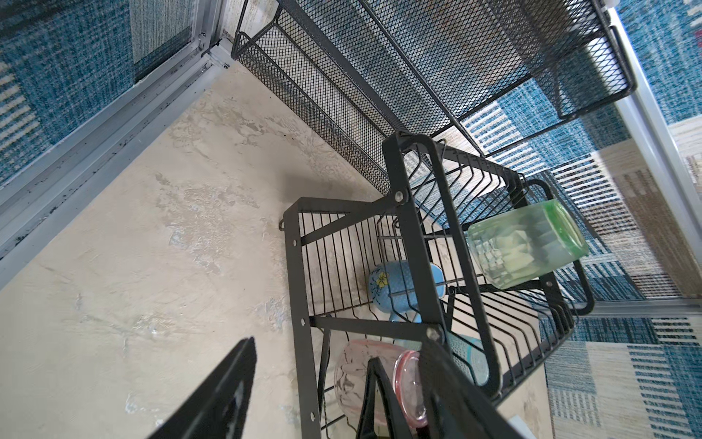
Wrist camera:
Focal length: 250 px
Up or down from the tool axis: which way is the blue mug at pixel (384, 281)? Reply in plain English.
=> It's down.
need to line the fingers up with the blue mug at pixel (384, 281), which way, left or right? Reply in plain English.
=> Pretty sure it's right.
